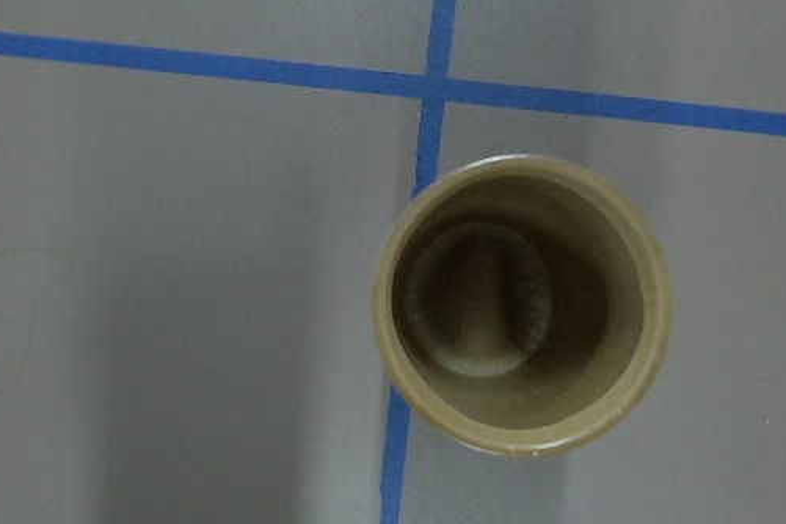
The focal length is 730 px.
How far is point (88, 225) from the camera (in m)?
0.325
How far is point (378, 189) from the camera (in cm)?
32.4
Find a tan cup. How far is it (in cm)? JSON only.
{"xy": [524, 303], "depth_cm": 31.8}
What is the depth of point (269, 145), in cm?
32.3
